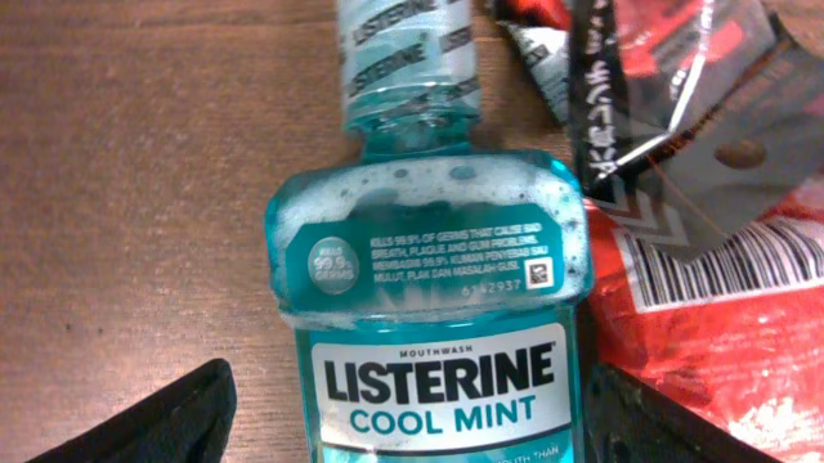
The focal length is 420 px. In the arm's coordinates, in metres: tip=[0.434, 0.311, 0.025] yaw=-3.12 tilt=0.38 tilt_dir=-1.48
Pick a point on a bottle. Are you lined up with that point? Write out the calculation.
Bottle: at (428, 239)
Going straight down, the gripper lands at: (407, 383)
Gap right in the image ≈ 0.005 m
Gap up in the image ≈ 0.034 m
Image right, in the arm's axes = (cos(yaw), sin(yaw)) = (cos(-3.12), sin(-3.12)) = (-1.000, -0.022)
Image up, in the arm's axes = (-sin(yaw), cos(yaw)) = (0.022, -1.000)
Move = gap right * image right + gap up * image up = 0.005 * (-1.000, -0.022) + 0.034 * (0.022, -1.000) = (-0.004, -0.034) m
New position = tip + move = (0.434, 0.311) + (-0.004, -0.034) = (0.430, 0.277) m
Length of the move = sqrt((-0.004)^2 + (-0.034)^2) = 0.034 m
Lined up (within 0.02 m)? 0.034 >= 0.02, so no
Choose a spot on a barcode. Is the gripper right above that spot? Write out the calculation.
Barcode: at (767, 261)
Going straight down, the gripper lands at: (407, 383)
Gap right in the image ≈ 0.080 m
Gap up in the image ≈ 0.028 m
Image right, in the arm's axes = (cos(yaw), sin(yaw)) = (cos(-3.12), sin(-3.12)) = (-1.000, -0.022)
Image up, in the arm's axes = (-sin(yaw), cos(yaw)) = (0.022, -1.000)
Move = gap right * image right + gap up * image up = 0.080 * (-1.000, -0.022) + 0.028 * (0.022, -1.000) = (-0.079, -0.030) m
New position = tip + move = (0.434, 0.311) + (-0.079, -0.030) = (0.355, 0.281) m
Length of the move = sqrt((-0.079)^2 + (-0.030)^2) = 0.085 m
Lined up (within 0.02 m)? 0.085 >= 0.02, so no
